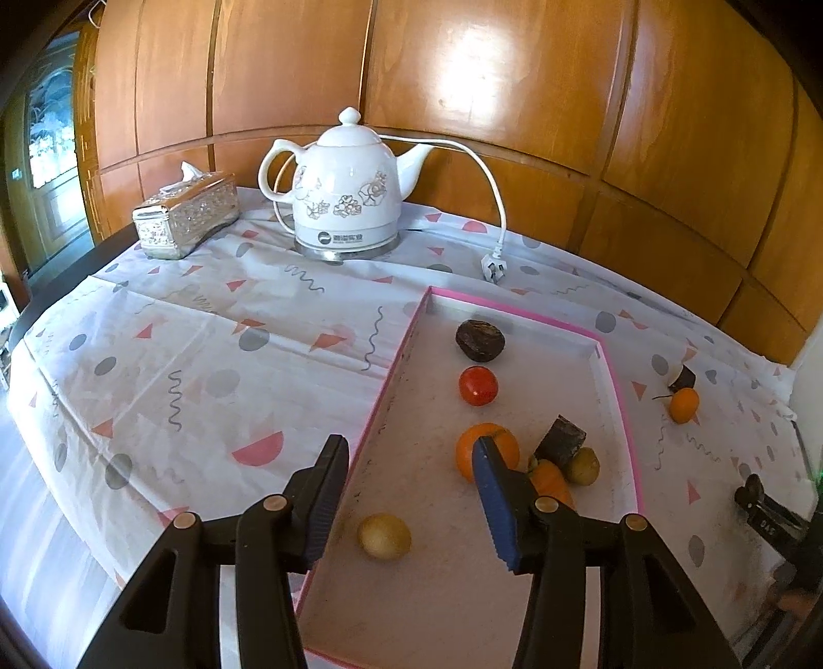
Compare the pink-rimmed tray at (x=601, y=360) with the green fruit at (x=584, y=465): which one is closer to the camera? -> The green fruit
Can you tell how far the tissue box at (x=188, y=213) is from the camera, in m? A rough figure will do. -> 0.36 metres
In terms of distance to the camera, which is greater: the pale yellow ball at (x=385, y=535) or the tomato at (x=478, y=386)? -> The tomato
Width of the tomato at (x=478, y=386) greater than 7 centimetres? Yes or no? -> No
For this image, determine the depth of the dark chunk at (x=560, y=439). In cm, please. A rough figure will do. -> 18 centimetres
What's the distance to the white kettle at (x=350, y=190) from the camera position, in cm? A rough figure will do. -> 32 centimetres
